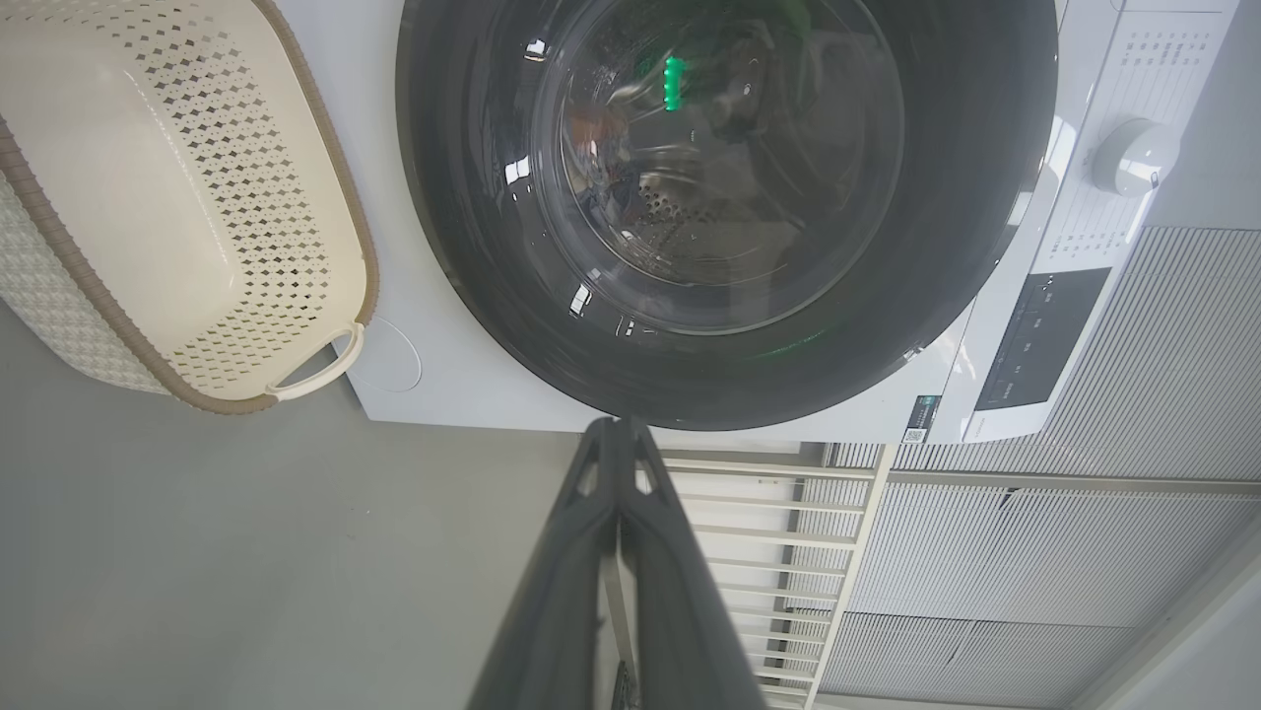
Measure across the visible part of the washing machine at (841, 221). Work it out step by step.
Actual span ~ 66.0 cm
Opposite edges: (369, 221), (1142, 221)
Apparent span = 1142 - 369 = 773 px
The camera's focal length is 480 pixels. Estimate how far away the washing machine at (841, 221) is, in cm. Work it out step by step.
Distance from the camera = focal length * actual span / apparent span = 480 * 66.0 / 773 = 41.0 cm
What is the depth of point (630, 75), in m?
0.382
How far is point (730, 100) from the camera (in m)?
0.381
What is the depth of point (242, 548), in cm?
44.8
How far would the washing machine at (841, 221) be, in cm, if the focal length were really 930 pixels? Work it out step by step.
Distance from the camera = focal length * actual span / apparent span = 930 * 66.0 / 773 = 79.4 cm
